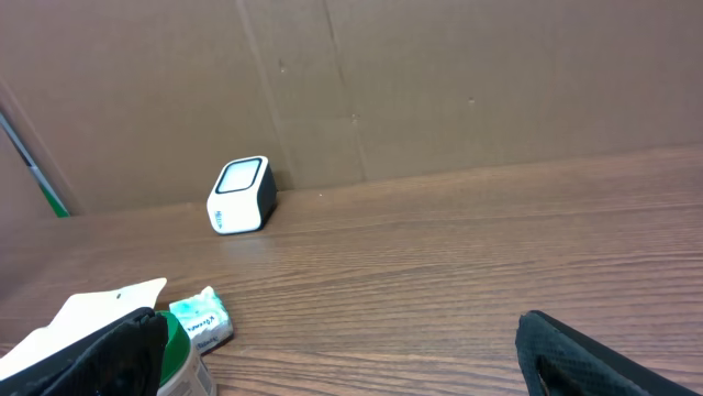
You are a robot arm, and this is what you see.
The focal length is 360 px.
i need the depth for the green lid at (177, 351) About 26.2 centimeters
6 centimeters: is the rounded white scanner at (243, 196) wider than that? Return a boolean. True
